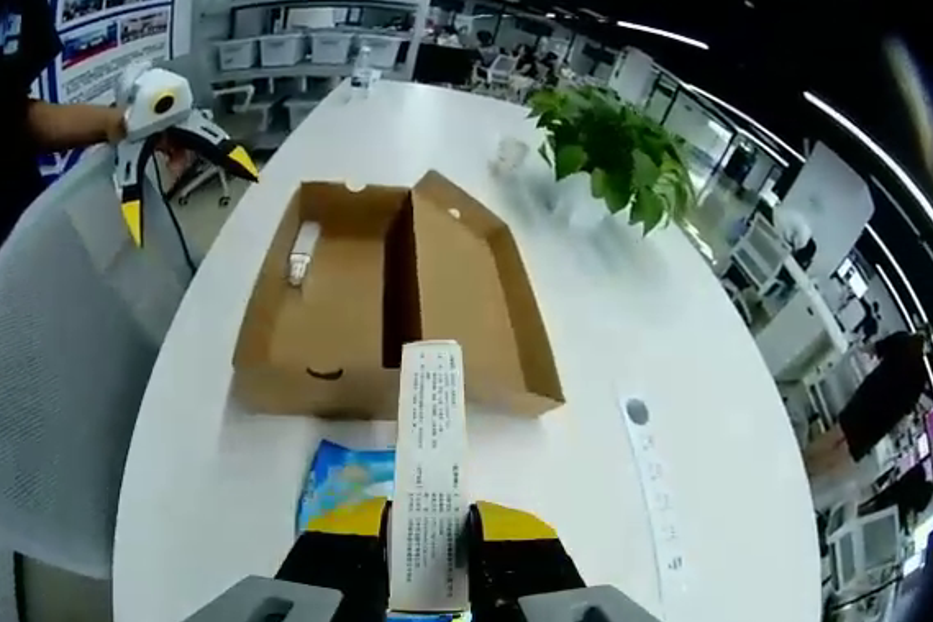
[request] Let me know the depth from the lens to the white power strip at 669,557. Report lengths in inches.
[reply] 11.0
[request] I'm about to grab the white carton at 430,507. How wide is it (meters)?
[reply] 0.024
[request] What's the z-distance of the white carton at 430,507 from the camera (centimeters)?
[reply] 10.8
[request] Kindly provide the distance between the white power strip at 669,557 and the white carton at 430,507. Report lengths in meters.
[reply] 0.390
